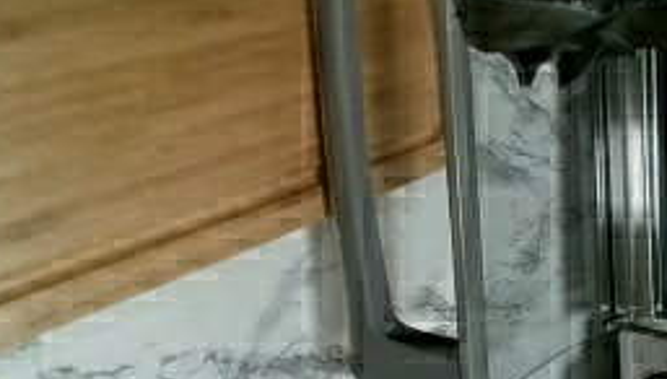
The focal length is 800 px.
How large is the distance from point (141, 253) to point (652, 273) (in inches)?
11.04

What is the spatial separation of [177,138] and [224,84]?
0.096 ft

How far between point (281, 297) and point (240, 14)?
124 millimetres

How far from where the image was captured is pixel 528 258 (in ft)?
1.47

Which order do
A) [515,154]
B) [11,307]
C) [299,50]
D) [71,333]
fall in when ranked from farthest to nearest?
[515,154] → [299,50] → [71,333] → [11,307]

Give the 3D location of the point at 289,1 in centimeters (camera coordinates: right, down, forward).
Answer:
(-1.8, -7.8, 33.8)

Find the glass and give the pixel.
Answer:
(520,245)

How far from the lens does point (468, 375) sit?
314mm

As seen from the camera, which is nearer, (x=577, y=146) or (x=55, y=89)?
(x=55, y=89)

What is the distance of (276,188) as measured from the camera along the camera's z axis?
1.104 feet

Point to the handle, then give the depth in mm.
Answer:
[346, 167], 336 mm

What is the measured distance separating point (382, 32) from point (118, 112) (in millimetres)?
126

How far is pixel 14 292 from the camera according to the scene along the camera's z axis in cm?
28.3

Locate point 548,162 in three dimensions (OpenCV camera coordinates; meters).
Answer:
(0.125, -0.016, 0.456)

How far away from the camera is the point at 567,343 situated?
0.47m

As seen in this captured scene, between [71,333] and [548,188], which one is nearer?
[71,333]

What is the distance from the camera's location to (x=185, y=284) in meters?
0.34

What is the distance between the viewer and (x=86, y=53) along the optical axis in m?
0.29

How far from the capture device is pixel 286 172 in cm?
33.9
